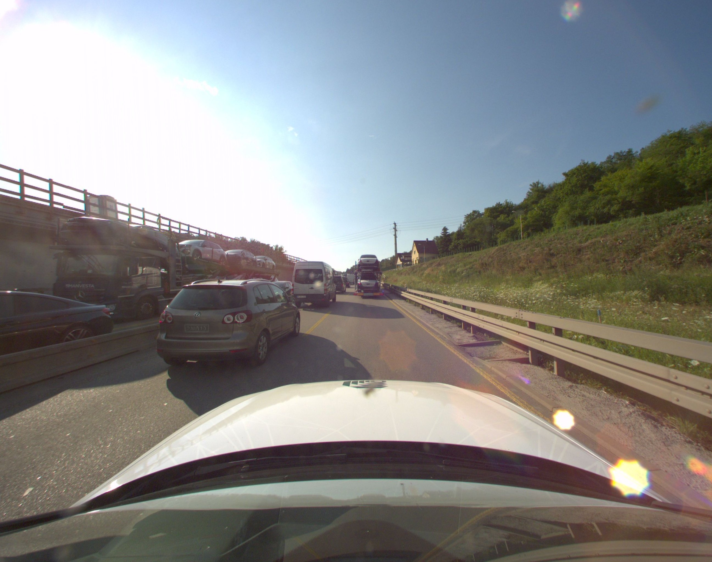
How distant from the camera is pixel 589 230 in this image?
76.7ft

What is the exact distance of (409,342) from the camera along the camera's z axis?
6702mm

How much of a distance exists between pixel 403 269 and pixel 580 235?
4980 centimetres

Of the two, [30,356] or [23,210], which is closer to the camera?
[30,356]

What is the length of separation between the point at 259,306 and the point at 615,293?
1511cm

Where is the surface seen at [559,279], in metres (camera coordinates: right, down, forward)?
(14.10, -0.02, 18.94)

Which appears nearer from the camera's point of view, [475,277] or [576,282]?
[576,282]

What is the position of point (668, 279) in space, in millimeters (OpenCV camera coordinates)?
(13881, -14, 12025)

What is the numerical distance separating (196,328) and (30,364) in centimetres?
253

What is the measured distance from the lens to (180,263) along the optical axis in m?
12.6

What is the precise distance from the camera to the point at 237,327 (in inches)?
162

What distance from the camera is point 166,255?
1176cm

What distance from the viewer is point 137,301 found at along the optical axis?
10.3 meters

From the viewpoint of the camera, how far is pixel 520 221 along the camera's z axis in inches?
2037

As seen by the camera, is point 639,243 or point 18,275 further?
point 639,243

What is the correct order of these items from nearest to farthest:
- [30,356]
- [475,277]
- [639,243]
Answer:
[30,356] → [639,243] → [475,277]

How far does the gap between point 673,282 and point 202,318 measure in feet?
58.8

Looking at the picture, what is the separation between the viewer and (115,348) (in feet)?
17.8

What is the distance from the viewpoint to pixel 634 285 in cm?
1190

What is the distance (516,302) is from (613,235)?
15850mm

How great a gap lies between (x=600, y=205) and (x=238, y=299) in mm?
47451

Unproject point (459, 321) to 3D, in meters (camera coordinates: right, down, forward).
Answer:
(3.50, 1.46, 9.48)

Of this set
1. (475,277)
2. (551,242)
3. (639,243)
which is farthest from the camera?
(475,277)
